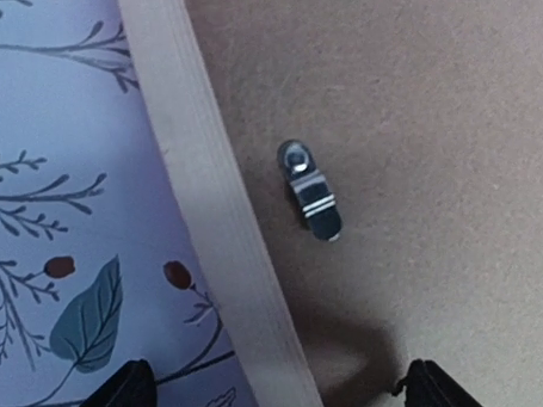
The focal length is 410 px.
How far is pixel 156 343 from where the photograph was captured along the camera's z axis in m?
0.100

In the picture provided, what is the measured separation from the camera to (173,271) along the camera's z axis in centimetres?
10.0

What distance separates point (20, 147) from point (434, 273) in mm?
119

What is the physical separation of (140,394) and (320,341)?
50 mm

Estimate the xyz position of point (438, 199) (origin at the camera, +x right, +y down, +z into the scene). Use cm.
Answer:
(4.8, -0.1, 11.1)

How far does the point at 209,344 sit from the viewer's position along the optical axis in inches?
4.05

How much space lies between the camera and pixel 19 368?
0.091m

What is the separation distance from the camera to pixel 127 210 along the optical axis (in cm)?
9.7

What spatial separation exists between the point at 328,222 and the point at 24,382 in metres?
0.096

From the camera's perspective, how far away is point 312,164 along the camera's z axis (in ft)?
0.343

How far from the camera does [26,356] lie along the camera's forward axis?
9.2 centimetres

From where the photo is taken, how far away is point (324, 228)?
104 millimetres

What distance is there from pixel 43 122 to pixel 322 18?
0.262 feet

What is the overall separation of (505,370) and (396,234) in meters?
0.069

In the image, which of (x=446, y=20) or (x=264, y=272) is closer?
(x=264, y=272)

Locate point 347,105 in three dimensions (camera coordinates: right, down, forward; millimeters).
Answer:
(21, -26, 106)

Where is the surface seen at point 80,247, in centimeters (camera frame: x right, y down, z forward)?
(-4.8, 1.2, 9.4)

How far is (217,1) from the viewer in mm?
100

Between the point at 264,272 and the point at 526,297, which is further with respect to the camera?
the point at 526,297

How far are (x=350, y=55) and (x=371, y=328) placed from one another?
0.253 feet
